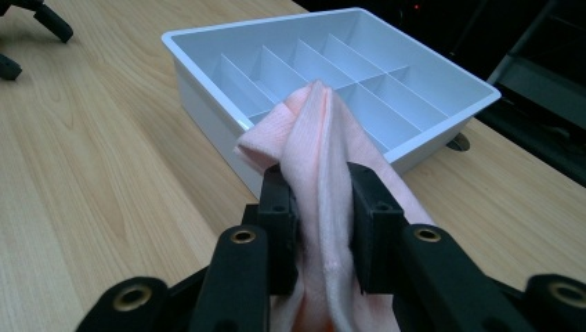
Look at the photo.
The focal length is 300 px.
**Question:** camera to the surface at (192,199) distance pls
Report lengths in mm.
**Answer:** 268 millimeters

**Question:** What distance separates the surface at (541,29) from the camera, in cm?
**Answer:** 132.0 centimeters

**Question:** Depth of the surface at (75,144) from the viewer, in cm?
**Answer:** 28.5 centimeters

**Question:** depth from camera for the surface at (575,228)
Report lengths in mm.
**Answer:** 334 millimeters

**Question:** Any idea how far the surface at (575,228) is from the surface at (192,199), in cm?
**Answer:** 41.3 centimeters

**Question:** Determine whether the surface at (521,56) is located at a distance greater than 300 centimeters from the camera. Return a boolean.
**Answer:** false

